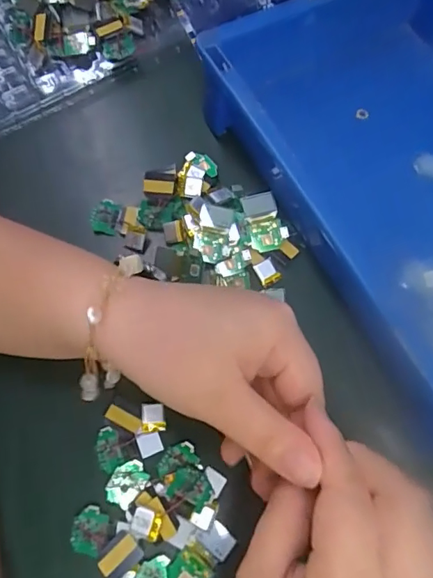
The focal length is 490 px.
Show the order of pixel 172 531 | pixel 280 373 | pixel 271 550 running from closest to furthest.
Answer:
pixel 271 550
pixel 280 373
pixel 172 531

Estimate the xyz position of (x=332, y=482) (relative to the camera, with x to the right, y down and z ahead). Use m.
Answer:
(0.044, 0.074, 0.195)

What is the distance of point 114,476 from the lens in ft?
0.972

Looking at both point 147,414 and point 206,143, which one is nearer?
point 147,414

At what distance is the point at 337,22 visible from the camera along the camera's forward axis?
344 mm

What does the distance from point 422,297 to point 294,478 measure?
6.29 inches

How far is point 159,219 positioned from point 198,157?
56 mm

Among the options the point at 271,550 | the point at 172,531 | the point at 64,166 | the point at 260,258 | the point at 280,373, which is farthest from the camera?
the point at 64,166

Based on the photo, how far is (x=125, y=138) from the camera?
373 mm

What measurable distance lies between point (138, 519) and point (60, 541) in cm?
4.8

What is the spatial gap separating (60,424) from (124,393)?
42mm

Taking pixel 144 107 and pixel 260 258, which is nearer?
pixel 260 258

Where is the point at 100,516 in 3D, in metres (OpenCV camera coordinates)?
(-0.066, 0.128, 0.290)

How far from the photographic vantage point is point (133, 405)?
307mm

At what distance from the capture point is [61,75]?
1.256 ft

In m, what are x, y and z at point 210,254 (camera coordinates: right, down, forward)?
(-0.004, -0.023, 0.323)

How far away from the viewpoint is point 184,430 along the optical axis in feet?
0.997

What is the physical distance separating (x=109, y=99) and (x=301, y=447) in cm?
30.5

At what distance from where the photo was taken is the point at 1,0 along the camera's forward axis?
406 millimetres

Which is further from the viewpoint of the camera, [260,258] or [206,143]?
[206,143]

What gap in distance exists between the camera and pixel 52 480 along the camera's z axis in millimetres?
298

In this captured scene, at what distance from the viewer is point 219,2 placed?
15.94 inches

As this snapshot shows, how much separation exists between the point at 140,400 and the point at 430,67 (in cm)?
33.2
